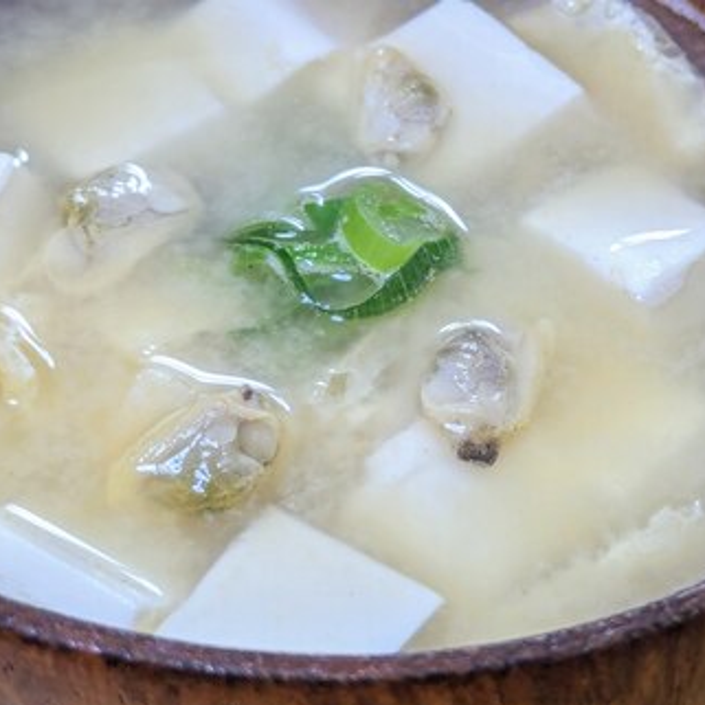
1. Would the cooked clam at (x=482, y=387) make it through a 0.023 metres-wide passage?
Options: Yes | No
Yes
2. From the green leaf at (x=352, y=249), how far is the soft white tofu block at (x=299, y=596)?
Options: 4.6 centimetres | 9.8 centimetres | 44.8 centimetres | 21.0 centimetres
4.6 centimetres
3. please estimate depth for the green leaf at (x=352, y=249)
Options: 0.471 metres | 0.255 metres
0.255 metres
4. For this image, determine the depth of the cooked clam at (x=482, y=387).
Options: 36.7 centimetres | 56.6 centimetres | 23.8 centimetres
23.8 centimetres
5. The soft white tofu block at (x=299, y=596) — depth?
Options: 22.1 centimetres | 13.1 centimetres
22.1 centimetres
